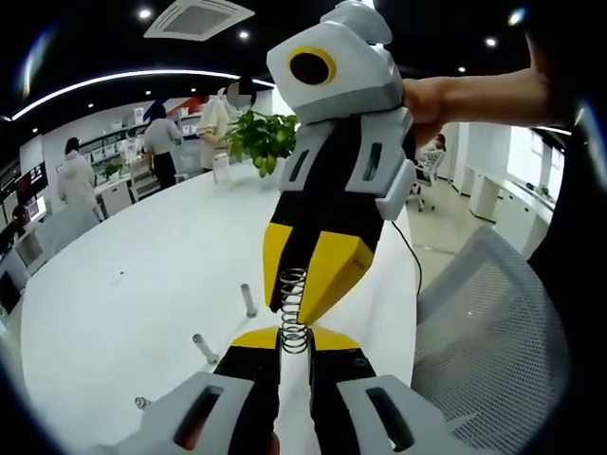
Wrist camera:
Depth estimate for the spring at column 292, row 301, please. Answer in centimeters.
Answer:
roughly 10 centimetres
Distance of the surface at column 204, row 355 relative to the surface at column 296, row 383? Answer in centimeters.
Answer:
roughly 12 centimetres
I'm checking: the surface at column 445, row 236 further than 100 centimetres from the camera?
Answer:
yes
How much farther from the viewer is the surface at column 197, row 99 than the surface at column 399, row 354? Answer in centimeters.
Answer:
roughly 423 centimetres
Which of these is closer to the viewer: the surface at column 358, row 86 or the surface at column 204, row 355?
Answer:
the surface at column 358, row 86
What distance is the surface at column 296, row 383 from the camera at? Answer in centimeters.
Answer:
roughly 18 centimetres
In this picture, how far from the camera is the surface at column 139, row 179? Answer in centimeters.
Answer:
roughly 207 centimetres
